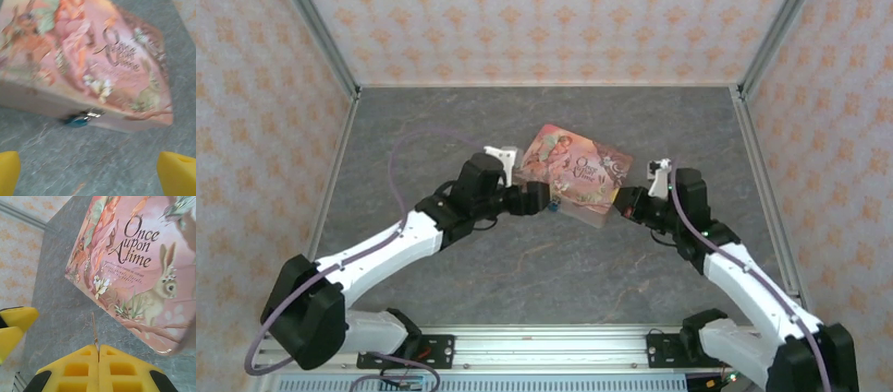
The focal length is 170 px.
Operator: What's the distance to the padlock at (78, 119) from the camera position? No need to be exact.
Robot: 0.21m.
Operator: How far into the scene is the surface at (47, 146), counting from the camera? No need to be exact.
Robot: 0.22m.
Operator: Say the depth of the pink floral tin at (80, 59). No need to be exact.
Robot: 0.19m.
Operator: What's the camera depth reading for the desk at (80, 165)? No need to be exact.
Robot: 0.24m.
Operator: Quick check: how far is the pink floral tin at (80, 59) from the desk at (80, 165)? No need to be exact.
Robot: 0.15m.
